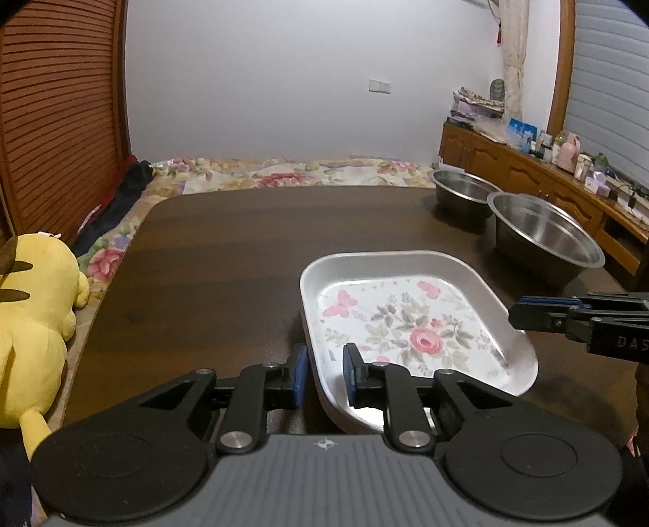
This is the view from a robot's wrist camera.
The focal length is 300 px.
Compute the depth of the dark wooden table @ (243, 251) in camera coordinates.
(A) 85.5 inches
(B) 43.9 inches
(C) 11.6 inches
(D) 22.6 inches
Answer: C
Find the distance between the wooden sideboard @ (527, 174) and the camera.
(A) 157.8 inches
(B) 77.0 inches
(C) 53.8 inches
(D) 110.3 inches
Answer: C
How far does the floral cover @ (284, 174) lie from the point of view of this shot?
(A) 49.9 inches
(B) 26.0 inches
Answer: A
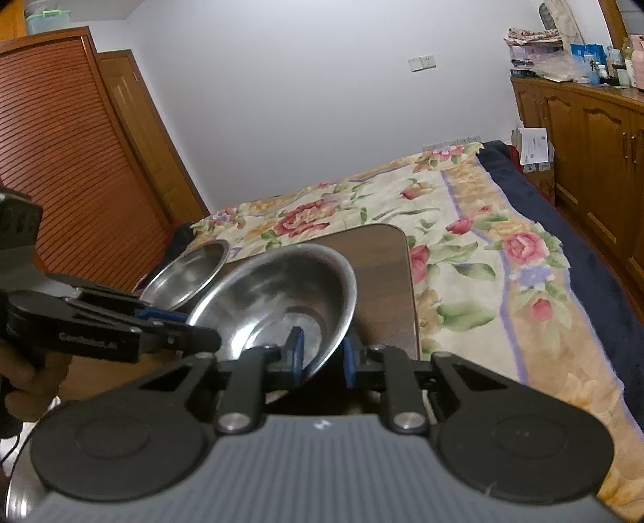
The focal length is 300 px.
Compute the depth of the spot at (394, 87) in camera coordinates.
(A) 46.3 inches
(B) 64.8 inches
Answer: B
Find the distance between the spot at (420, 168) and the camera.
(A) 210.9 inches
(B) 96.0 inches
(C) 43.7 inches
Answer: C
How far does the spot at (342, 39) lie from the point of view of this shot?
(A) 59.7 inches
(B) 89.0 inches
(C) 26.9 inches
(D) 40.0 inches
Answer: A
